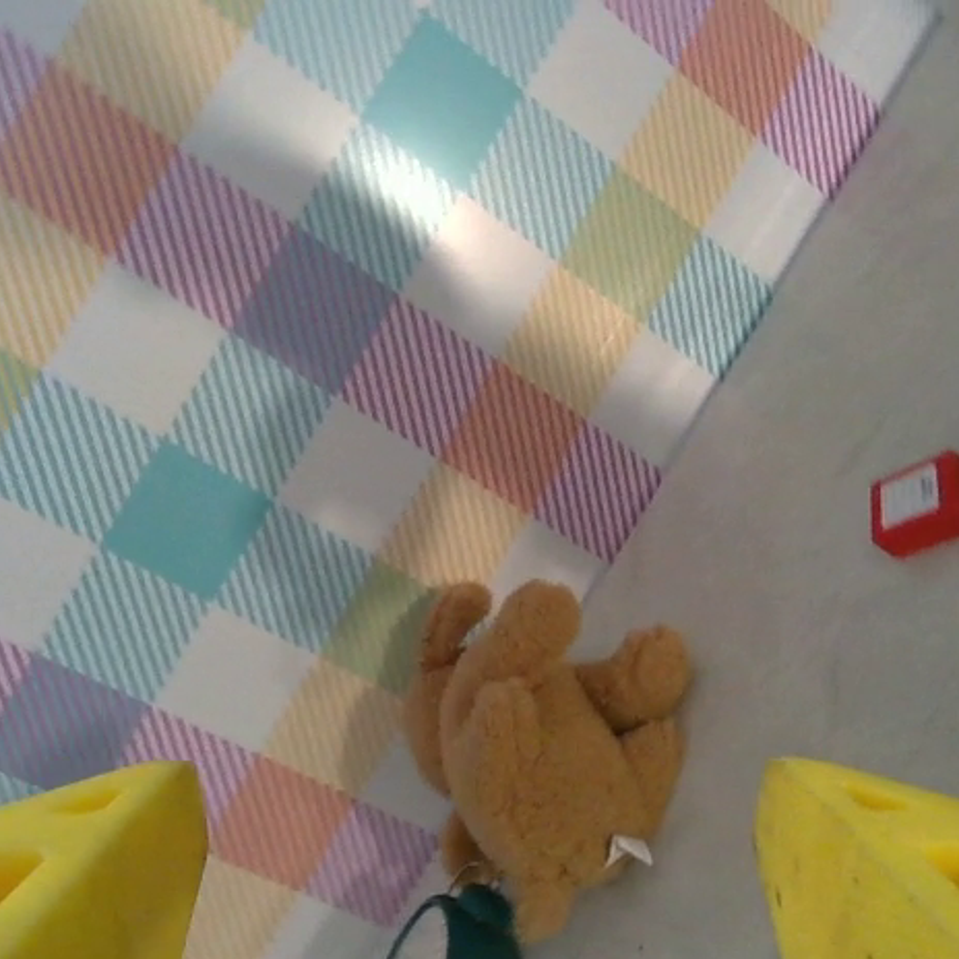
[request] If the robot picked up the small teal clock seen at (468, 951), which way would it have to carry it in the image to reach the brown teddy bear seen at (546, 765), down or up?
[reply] up
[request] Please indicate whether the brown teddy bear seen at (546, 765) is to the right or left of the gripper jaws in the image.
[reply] right
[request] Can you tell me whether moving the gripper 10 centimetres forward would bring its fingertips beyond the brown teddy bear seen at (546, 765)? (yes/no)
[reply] no
